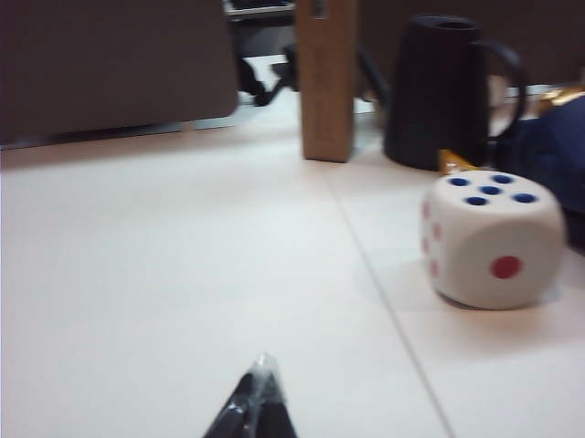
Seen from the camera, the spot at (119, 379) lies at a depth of 28.3 centimeters.
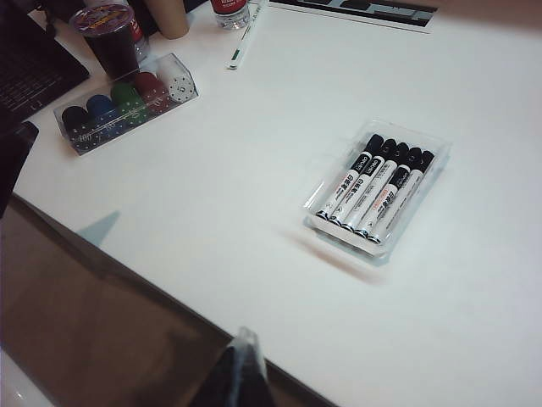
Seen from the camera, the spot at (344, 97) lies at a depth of 56.1 centimeters.
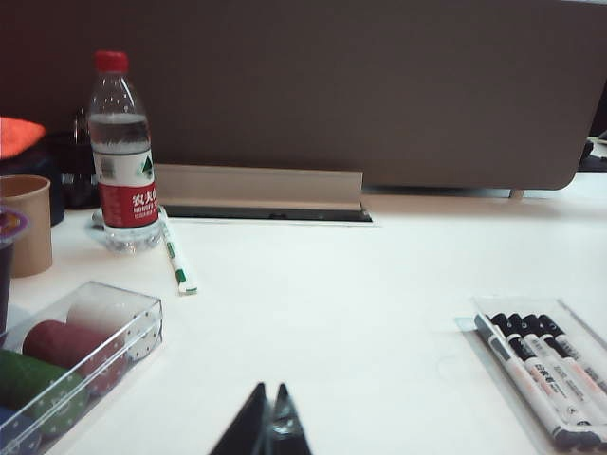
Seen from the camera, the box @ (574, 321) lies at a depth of 41.9 centimeters.
